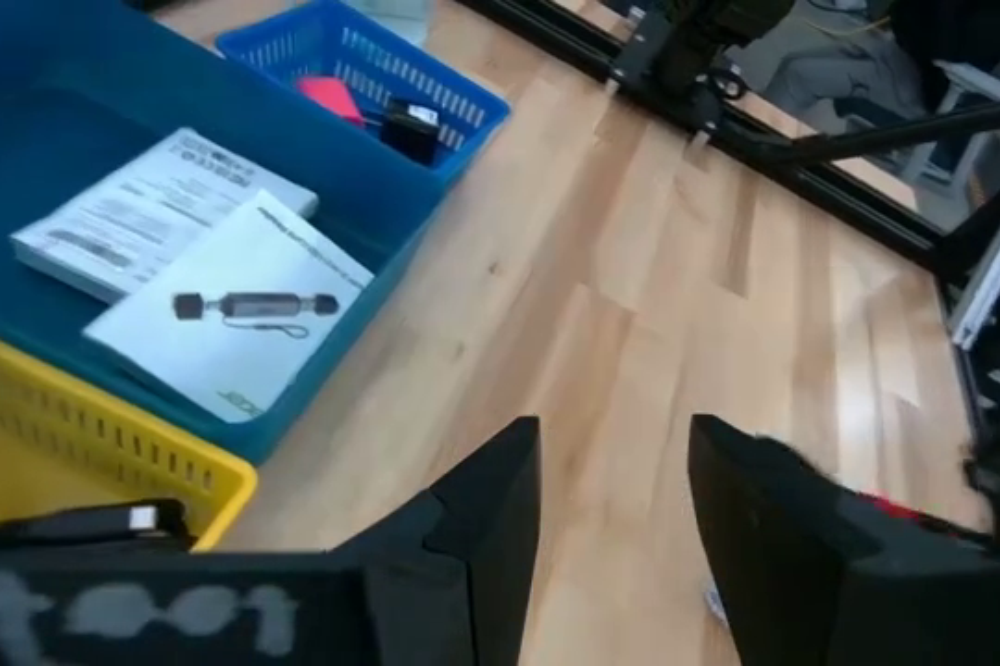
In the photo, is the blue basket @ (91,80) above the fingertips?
Yep
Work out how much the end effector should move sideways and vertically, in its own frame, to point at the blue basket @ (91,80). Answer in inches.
11.4in to the left; 3.1in up
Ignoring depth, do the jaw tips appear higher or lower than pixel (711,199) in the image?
Lower
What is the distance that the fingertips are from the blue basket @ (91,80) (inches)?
16.2in
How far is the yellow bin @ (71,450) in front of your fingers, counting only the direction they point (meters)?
0.106m
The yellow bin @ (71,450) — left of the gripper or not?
Yep
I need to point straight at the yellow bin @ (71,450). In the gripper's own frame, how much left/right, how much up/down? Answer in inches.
8.1in to the left; 2.6in down
